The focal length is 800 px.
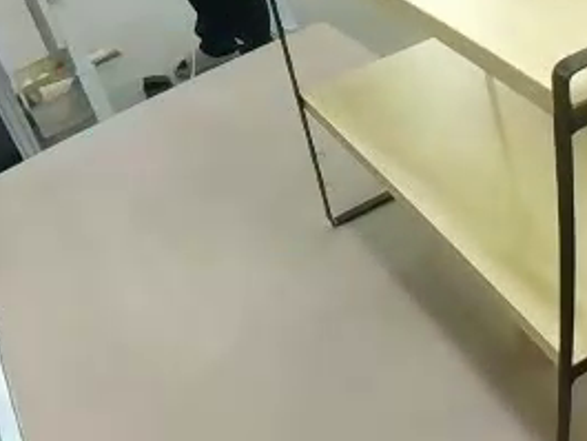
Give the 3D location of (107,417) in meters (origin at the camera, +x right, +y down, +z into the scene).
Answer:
(-0.174, 0.183, 0.717)

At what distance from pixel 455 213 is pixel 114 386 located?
0.375m

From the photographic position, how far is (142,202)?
3.152 ft

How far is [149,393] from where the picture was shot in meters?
0.729

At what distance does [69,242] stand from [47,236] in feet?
0.138

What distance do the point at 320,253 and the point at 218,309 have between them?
4.66 inches

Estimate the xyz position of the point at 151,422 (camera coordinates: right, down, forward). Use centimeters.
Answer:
(-12.9, 18.2, 70.1)

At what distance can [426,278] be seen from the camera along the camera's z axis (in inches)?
29.79

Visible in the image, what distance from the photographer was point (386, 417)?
2.122ft

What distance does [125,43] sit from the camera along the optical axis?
11.139 ft

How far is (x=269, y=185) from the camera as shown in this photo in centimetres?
92.6

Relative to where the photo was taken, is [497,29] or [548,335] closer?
[497,29]

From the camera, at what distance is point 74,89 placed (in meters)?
3.005

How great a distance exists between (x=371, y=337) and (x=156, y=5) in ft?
10.546

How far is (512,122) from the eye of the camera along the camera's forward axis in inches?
25.33

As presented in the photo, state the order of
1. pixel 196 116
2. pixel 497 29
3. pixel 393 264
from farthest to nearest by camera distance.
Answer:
pixel 196 116
pixel 393 264
pixel 497 29

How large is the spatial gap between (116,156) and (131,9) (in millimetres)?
2814

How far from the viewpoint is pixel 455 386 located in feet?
2.140

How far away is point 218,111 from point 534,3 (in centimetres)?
68.6

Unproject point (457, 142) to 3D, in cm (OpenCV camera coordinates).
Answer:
(13.3, -6.3, 64.0)

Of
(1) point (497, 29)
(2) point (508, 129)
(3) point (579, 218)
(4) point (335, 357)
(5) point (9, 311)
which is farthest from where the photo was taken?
(5) point (9, 311)

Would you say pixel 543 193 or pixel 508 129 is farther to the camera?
pixel 508 129

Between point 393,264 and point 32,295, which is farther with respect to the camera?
point 32,295
